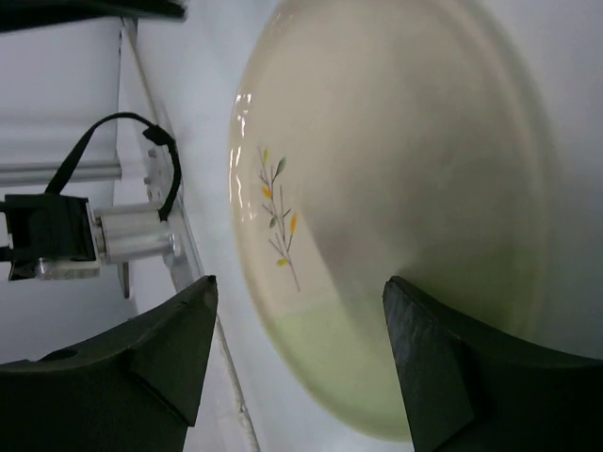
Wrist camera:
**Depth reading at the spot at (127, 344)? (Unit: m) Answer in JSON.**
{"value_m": 0.082}

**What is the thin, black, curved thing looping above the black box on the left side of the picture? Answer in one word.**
Cable

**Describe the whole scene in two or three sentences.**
A pale plate with a small leafy sprig design and a greenish section lies on a white surface. Two dark gripper fingers reach in from the bottom of the view. On the left there is some metal and black equipment near the edge of the surface.

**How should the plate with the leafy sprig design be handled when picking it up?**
Grip it gently by the rim and keep it steady, as it could chip or break if dropped.

